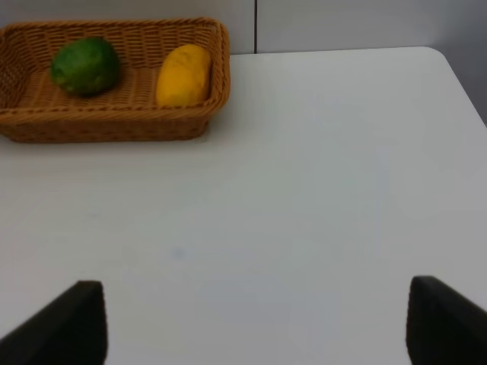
1. Which way should I jog the tool to line it up with the light tan basket at (x=115, y=127), left or right?
A. right B. left
B.
2. Which way should I jog the tool to line it up with the orange mango at (x=183, y=74), left or right?
A. right B. left
B.
3. In the approach direction, what's the distance between the fingertips and the orange mango at (x=183, y=74)?
A. 43 centimeters B. 21 centimeters
A.
4. How much does the wrist need to advance for the fingertips to be even with the light tan basket at (x=115, y=127)?
A. 39 centimeters B. 361 centimeters C. 172 centimeters D. 82 centimeters
A.
